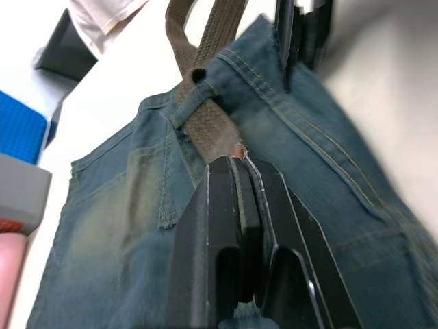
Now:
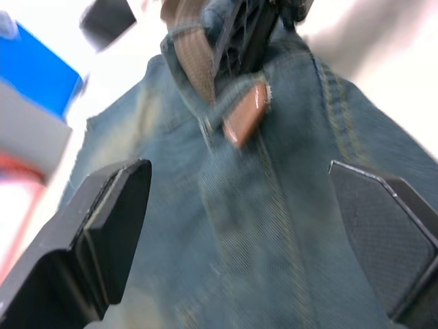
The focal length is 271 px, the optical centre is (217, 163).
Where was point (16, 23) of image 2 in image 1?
out of view
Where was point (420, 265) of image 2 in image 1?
on the gripper
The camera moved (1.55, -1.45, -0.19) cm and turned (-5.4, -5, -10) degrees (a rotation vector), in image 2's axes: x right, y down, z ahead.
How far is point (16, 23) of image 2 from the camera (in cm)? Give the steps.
Same point in image 1: out of view, so can't triangulate
Estimated depth ≈ 59.1 cm
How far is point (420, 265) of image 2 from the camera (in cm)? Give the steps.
Same point in image 1: it moves with the camera, so can't triangulate
Estimated depth ≈ 6.1 cm
